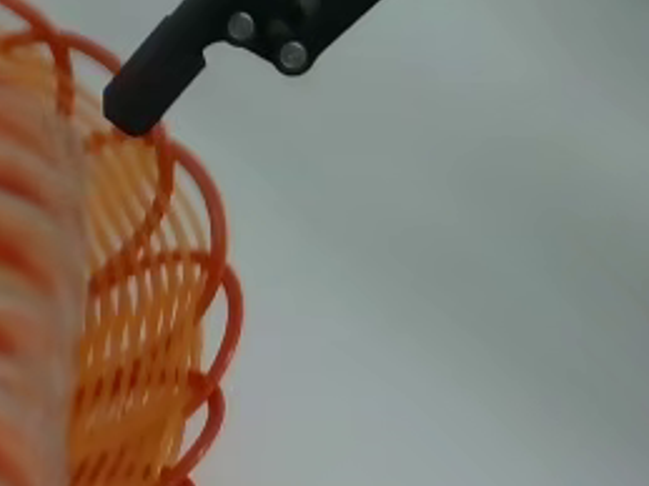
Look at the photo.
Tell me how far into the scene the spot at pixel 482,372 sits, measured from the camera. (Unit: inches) 16.2 in
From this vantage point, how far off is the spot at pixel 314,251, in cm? 41.5 cm
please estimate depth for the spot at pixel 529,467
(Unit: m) 0.390 m
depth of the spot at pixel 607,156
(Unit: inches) 21.4 in
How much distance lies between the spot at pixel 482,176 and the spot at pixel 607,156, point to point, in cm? 7.2 cm
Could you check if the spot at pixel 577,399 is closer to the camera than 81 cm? yes
